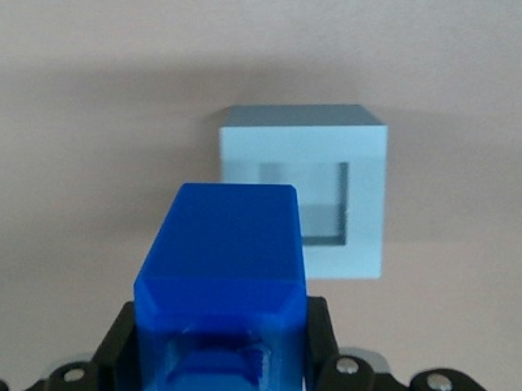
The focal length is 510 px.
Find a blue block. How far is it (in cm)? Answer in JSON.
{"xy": [220, 284], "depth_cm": 13.5}
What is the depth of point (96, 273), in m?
0.374
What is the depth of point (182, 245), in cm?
15.3
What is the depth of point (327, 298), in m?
0.376
